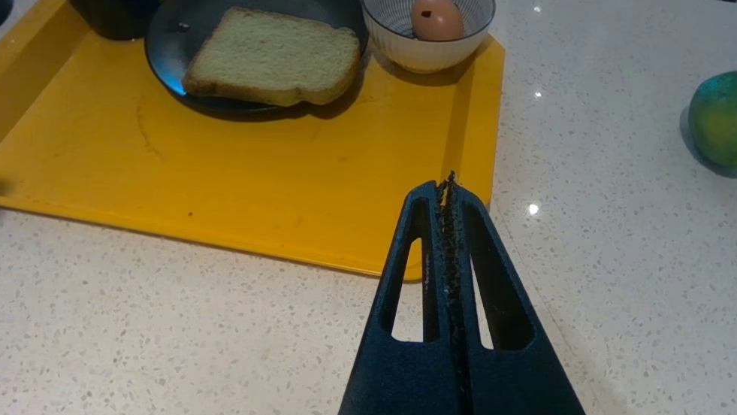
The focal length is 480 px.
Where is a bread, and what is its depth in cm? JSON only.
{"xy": [276, 59], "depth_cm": 40.4}
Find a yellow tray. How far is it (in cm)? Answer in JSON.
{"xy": [73, 143], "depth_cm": 39.1}
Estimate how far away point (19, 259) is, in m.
0.34
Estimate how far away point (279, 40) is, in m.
0.42
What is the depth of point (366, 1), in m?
0.41
